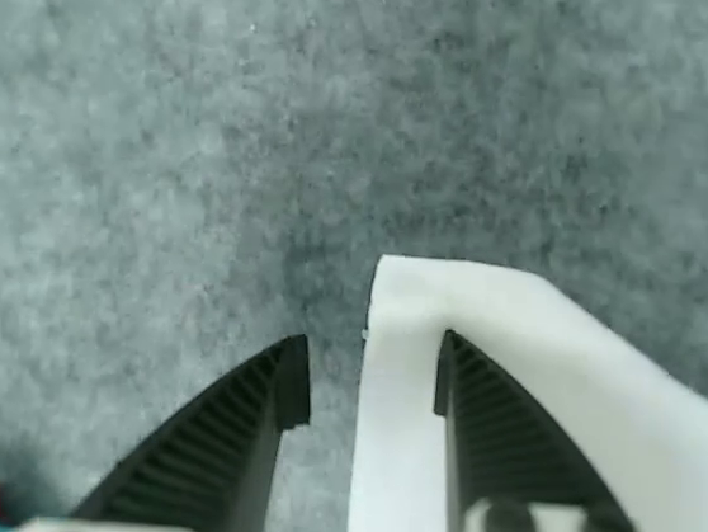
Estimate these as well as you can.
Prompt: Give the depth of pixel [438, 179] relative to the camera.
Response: 12.6 cm

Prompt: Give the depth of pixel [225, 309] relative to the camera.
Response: 13.1 cm

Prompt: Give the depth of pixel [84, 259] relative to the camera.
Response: 13.1 cm

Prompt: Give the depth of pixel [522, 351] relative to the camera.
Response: 12.2 cm

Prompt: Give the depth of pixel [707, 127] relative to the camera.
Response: 12.2 cm

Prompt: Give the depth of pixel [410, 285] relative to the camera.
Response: 12.9 cm

